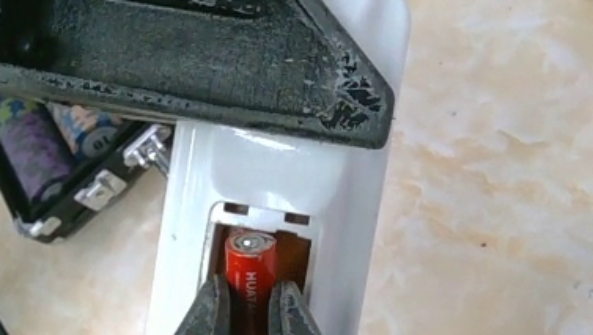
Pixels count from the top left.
In terms of distance to the camera, which is greater: the spot at pixel (458, 16) or the white remote at (351, 189)?
the spot at pixel (458, 16)
So how far is the red-orange battery at (247, 271) from the white remote at (351, 189) in metres?
about 0.029 m
I'd like the distance from the camera to the red-orange battery at (247, 271). Report lengths in metres.
about 0.141 m
Do you think the spot at pixel (49, 225) or the spot at pixel (148, 10) is closer to the camera?
the spot at pixel (148, 10)
I want to know how far the spot at pixel (381, 287) is from the camera. Report lengths in metres.
about 0.368 m
